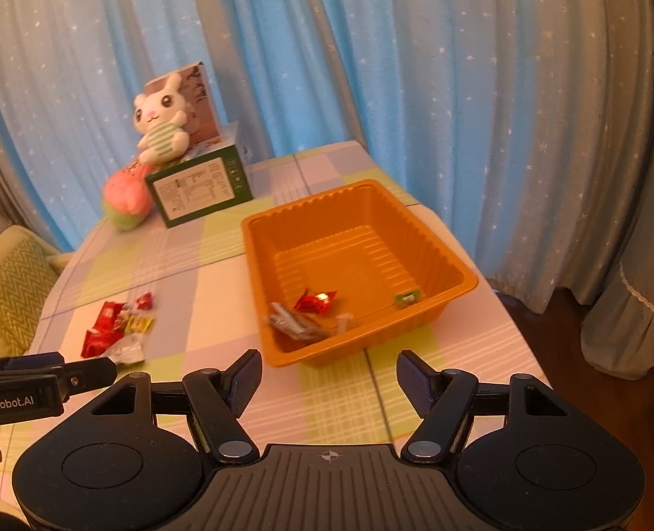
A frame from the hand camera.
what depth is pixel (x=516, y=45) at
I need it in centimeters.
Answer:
The camera is 60.6 cm from pixel (x=516, y=45).
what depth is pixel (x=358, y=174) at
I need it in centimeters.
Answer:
The camera is 65.1 cm from pixel (x=358, y=174).
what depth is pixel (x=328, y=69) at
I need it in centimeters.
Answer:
The camera is 71.6 cm from pixel (x=328, y=69).
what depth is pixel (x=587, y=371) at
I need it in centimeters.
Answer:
The camera is 89.2 cm from pixel (x=587, y=371).
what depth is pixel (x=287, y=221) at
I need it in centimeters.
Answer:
The camera is 47.2 cm from pixel (x=287, y=221).
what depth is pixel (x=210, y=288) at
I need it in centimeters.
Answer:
The camera is 45.9 cm from pixel (x=210, y=288).
